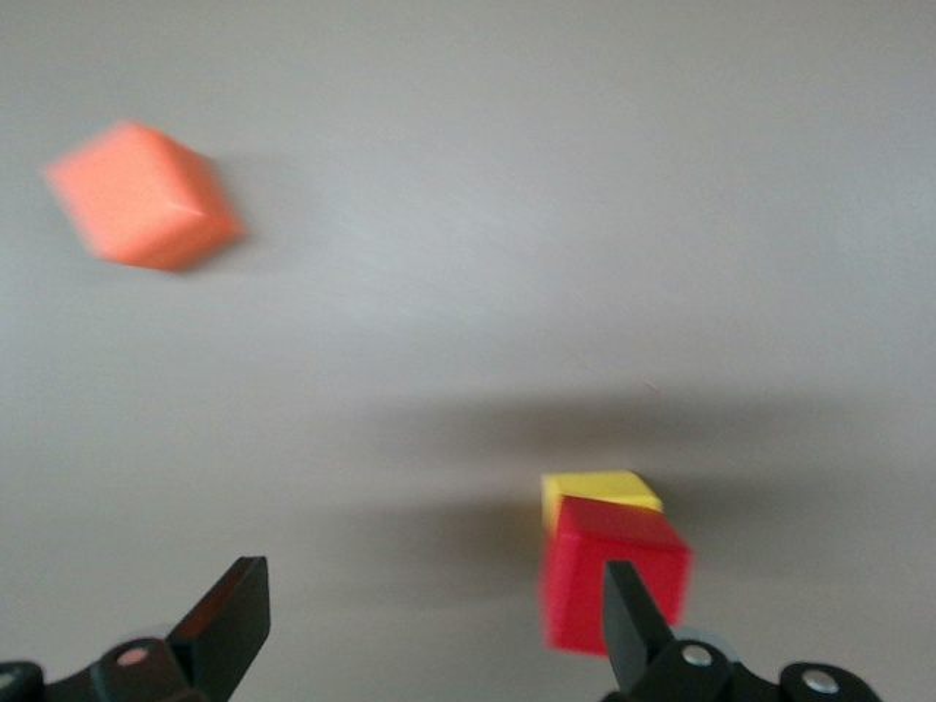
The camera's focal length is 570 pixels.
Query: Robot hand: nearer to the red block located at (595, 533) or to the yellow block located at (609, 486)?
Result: The red block is the closer one.
